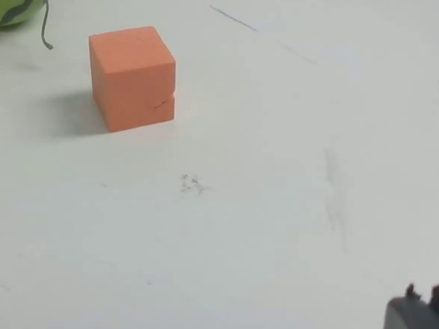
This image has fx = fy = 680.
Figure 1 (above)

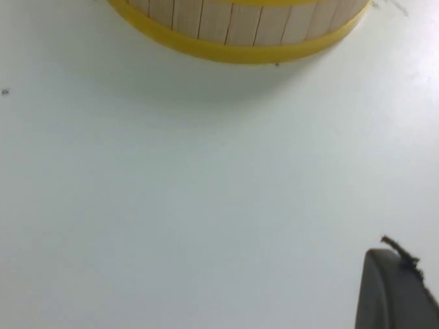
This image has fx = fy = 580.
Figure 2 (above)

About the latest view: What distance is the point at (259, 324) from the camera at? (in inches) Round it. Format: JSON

{"answer_in": 12}

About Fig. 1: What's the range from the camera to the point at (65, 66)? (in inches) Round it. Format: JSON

{"answer_in": 14}

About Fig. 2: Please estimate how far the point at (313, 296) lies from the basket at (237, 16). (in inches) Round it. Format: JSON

{"answer_in": 7}

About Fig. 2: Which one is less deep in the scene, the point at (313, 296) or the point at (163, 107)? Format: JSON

{"answer": "point at (313, 296)"}

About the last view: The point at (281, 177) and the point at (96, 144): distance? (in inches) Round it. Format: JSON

{"answer_in": 4}

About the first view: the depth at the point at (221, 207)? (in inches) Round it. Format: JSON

{"answer_in": 11}

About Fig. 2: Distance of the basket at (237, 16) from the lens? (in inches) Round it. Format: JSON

{"answer_in": 14}

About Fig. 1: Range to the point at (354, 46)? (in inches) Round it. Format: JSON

{"answer_in": 15}

